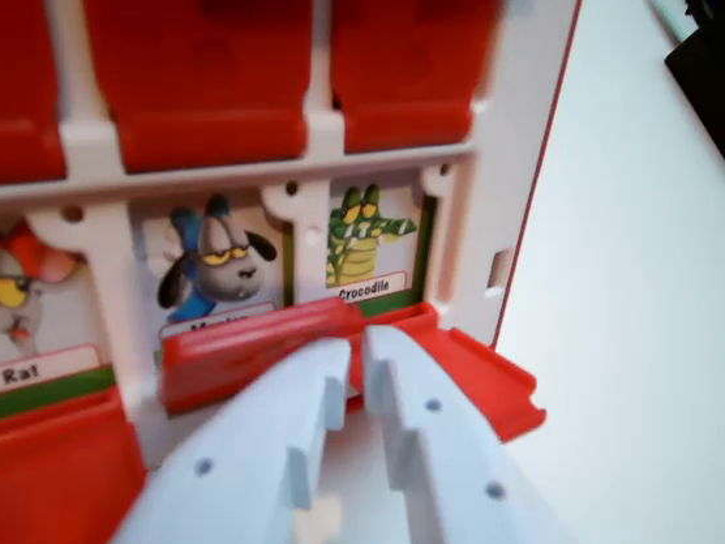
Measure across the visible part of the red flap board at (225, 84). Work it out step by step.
True span ≈ 2.6 cm
Edge pixels: (101, 84), (307, 84)
Span in pixels = 307 − 101 = 206 px
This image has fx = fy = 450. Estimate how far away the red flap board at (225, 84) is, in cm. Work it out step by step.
Depth = focal length × true span ÷ span in pixels = 450 × 2.6 ÷ 206 = 5.7 cm
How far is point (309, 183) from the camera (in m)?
0.07
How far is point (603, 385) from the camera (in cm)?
13.2
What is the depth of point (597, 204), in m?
0.16
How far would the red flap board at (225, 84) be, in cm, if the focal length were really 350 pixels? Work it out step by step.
Depth = focal length × true span ÷ span in pixels = 350 × 2.6 ÷ 206 = 4.4 cm
